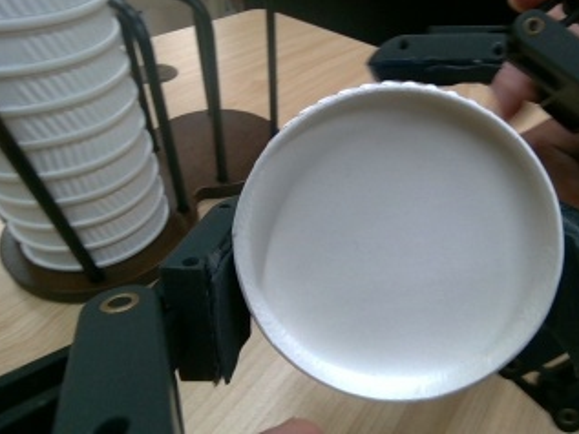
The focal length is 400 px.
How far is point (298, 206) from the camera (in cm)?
8.2
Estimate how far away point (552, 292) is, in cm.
7.5
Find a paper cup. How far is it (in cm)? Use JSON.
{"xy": [399, 248], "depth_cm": 8.2}
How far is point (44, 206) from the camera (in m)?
0.169
